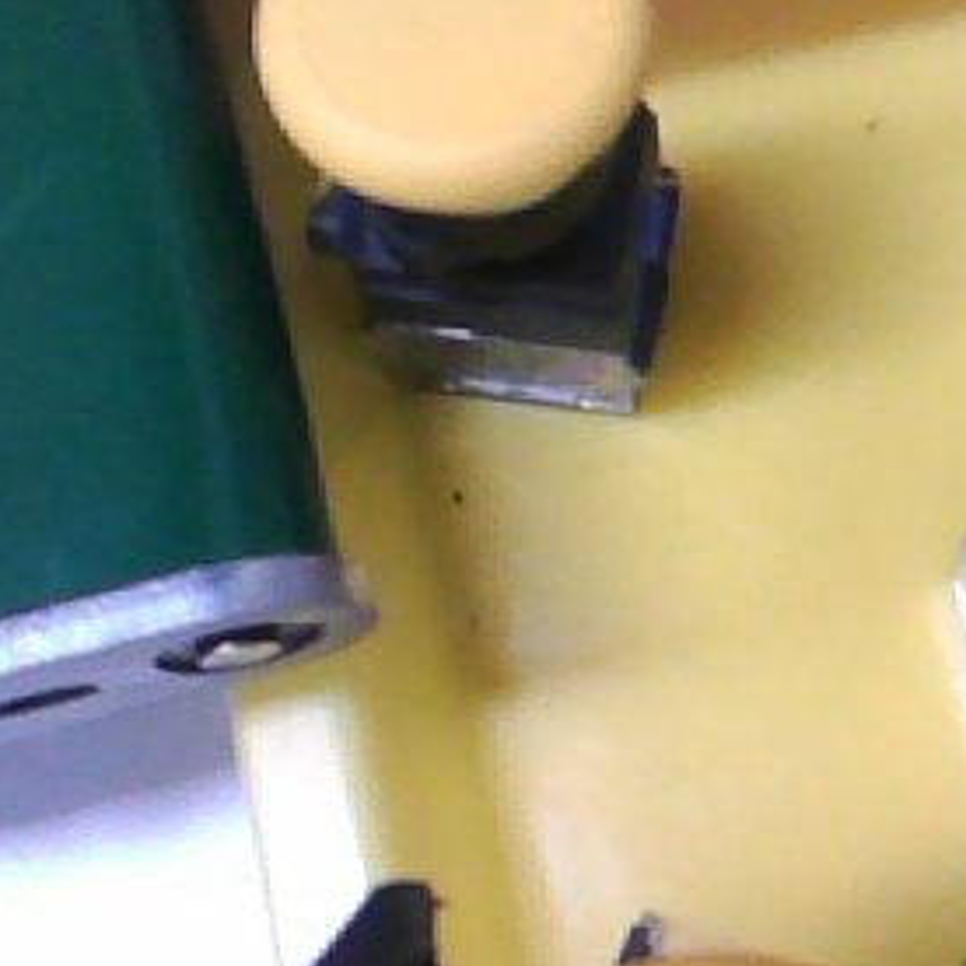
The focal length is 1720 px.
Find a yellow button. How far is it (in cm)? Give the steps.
Location: (449, 40)
Edge pixels: (257, 31), (649, 31)
Size in the image = 649 - 257 = 392 px
Physical size ≈ 3.8 cm
Depth = focal length · physical size / size in the image = 1720 · 3.8 / 392 = 16.7 cm
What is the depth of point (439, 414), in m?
0.235
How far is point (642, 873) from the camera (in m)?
0.220
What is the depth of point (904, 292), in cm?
24.0
